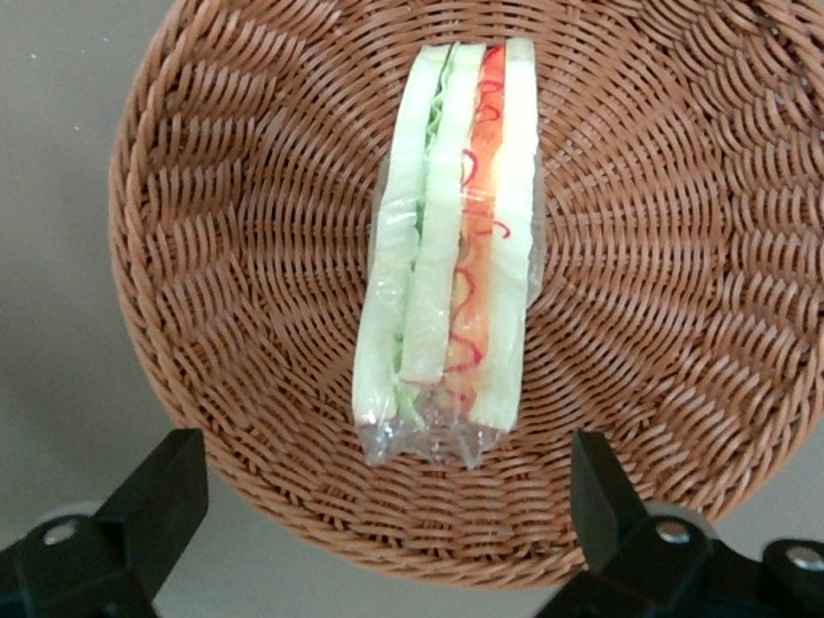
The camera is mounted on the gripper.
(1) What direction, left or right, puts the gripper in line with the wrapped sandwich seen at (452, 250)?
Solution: right
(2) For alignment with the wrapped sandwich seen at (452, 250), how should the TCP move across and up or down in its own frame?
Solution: right 1.6 centimetres, up 4.4 centimetres
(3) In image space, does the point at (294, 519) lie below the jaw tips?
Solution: yes
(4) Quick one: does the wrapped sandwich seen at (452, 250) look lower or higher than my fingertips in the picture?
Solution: higher
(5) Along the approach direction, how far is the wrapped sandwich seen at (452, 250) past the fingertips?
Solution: 3.6 centimetres
